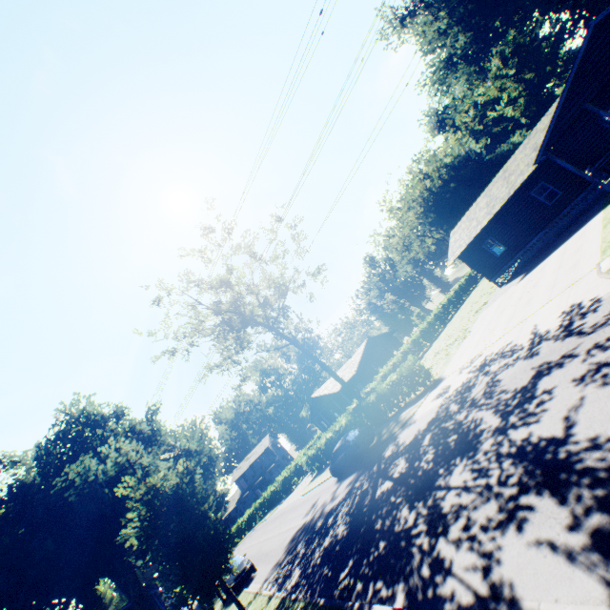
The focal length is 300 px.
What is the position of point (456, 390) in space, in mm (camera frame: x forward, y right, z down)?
(13953, 6911, 3903)

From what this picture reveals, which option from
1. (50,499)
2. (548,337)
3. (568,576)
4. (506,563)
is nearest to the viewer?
(568,576)

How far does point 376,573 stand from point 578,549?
17.8ft

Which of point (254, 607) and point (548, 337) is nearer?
point (548, 337)

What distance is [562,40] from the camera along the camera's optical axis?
56.3 m

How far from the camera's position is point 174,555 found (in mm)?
11938

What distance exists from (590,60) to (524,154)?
30.2ft

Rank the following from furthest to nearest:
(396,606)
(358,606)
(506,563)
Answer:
(358,606) > (396,606) > (506,563)

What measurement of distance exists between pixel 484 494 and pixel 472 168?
51.4 m

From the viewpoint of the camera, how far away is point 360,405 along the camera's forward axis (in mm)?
24219

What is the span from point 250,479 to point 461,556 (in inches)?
2734

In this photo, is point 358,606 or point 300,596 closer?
point 358,606

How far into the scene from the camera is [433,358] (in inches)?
1080

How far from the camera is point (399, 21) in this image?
3922 centimetres

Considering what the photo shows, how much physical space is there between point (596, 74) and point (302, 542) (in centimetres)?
2783

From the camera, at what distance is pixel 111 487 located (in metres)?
30.1

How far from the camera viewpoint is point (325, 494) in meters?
20.8

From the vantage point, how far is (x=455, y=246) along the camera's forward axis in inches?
1115

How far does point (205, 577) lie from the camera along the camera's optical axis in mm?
11180

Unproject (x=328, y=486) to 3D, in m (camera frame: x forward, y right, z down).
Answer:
(22.09, 1.69, 13.15)

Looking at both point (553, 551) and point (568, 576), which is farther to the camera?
point (553, 551)

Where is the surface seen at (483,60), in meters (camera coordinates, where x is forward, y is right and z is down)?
(35.03, 20.53, -28.08)

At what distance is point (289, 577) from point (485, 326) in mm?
17290
